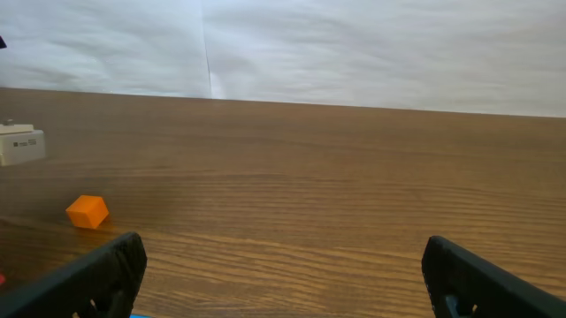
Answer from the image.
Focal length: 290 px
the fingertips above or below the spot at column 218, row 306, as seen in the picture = Above.
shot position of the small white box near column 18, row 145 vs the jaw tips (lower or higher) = Higher.
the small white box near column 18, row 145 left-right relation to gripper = Left.
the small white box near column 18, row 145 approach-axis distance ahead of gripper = 0.127 metres.
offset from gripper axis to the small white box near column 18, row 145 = Left 0.209 metres; down 0.021 metres.
